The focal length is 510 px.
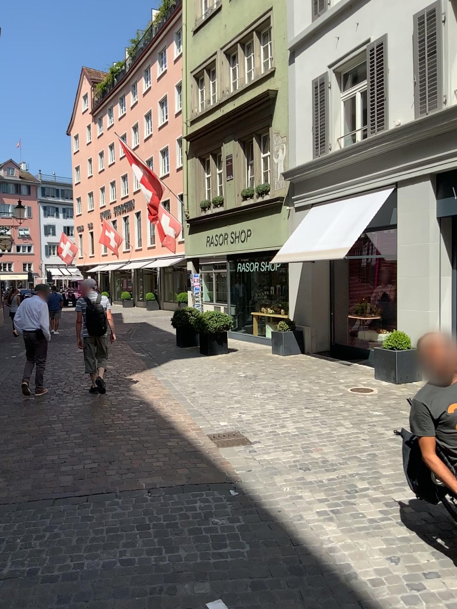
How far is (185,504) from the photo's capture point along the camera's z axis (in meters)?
3.69

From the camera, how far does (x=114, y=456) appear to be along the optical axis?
4.65 m

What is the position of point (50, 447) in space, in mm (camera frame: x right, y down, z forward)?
(-1725, 1390, 4879)

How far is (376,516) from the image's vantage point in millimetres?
3486

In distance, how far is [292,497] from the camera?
3.81 meters

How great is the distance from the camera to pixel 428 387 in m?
3.17

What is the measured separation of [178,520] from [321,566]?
40.0 inches

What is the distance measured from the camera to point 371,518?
3.45 meters

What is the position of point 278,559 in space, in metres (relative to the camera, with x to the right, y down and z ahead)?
(0.29, 1.50, 2.97)

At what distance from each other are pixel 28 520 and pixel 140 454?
53.9 inches

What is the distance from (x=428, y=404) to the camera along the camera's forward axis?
310 centimetres

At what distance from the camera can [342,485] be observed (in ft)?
13.1

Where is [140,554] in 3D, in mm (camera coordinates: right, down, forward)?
(-528, 1494, 3012)

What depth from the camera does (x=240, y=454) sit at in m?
4.69
